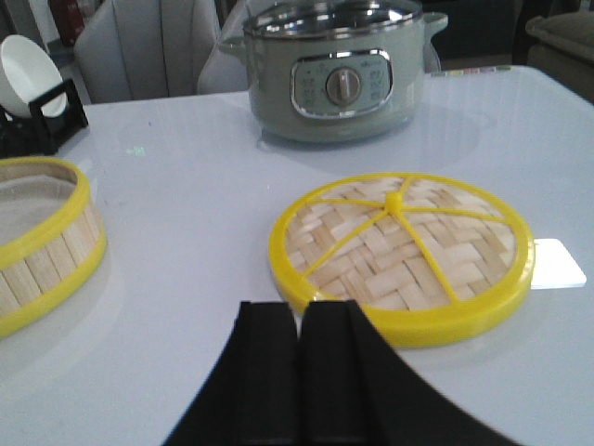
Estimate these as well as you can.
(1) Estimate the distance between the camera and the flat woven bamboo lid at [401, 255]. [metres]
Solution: I'd say 0.347m.
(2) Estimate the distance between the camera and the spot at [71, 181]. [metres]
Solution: I'd say 0.480m.
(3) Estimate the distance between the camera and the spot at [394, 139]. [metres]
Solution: I'd say 0.618m.
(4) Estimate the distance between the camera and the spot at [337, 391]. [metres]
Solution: I'd say 0.084m.
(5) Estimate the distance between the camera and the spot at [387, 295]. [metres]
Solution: I'd say 0.325m.
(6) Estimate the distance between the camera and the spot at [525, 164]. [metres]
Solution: I'd say 0.523m.
